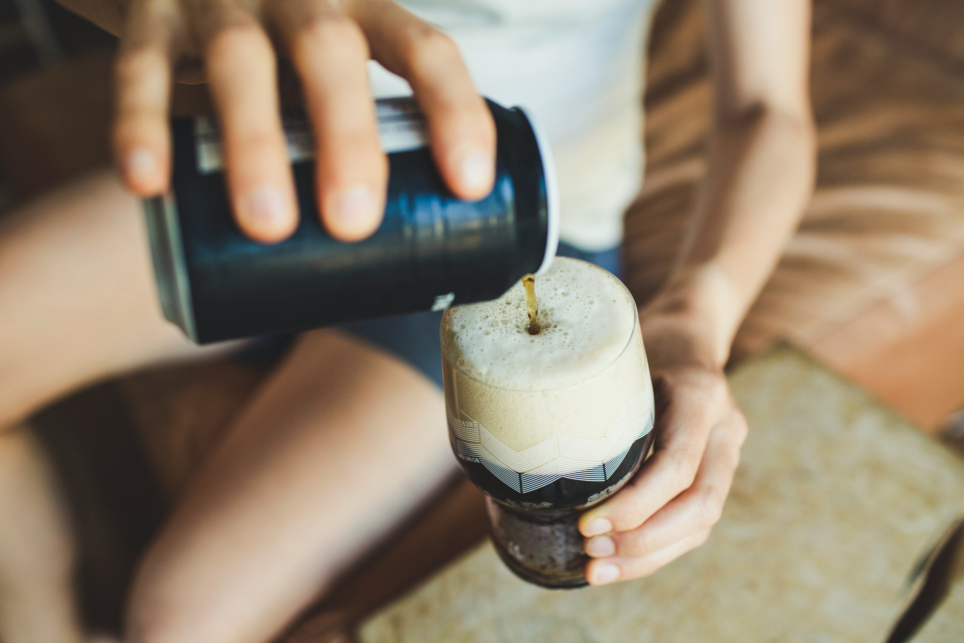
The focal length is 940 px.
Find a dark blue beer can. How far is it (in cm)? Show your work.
Location: (333, 269)
Edges: (153, 260), (555, 208)
Size in pixels = sqrt((555 - 153)^2 + (260 - 208)^2) = 405 px
Real size: about 11.5 cm
Depth = focal length * real size / size in pixels = 940 * 11.5 / 405 = 26.7 cm
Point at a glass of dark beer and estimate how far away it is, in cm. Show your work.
Location: (547, 411)
Edges: (539, 584), (559, 257)
Size in pixels = sqrt((559 - 539)^2 + (584 - 257)^2) = 328 px
Real size: about 11.4 cm
Depth = focal length * real size / size in pixels = 940 * 11.4 / 328 = 32.7 cm
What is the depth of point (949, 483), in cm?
44.4
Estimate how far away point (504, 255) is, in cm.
27.5
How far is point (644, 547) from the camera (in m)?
0.347
